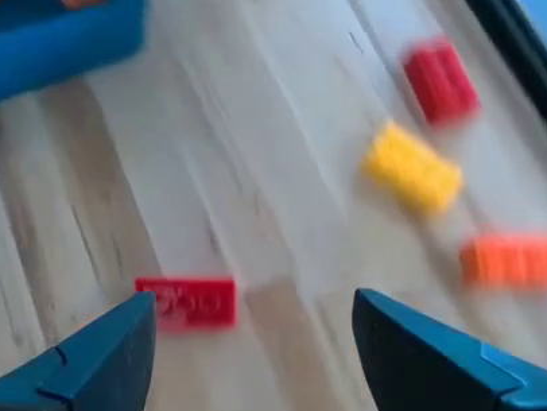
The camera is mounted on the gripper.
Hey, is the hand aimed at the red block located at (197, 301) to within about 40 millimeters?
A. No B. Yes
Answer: A. No
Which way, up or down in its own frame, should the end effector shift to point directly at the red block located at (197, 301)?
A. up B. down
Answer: B. down
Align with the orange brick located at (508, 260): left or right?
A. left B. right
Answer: B. right
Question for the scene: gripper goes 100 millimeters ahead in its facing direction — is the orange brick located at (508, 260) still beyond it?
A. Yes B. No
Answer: A. Yes
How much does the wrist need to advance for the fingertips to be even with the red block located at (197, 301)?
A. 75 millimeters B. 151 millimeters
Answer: B. 151 millimeters
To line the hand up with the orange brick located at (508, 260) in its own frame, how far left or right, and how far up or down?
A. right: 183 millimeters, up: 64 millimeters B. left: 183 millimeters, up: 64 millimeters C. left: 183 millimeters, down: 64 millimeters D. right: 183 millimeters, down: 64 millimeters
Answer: D. right: 183 millimeters, down: 64 millimeters
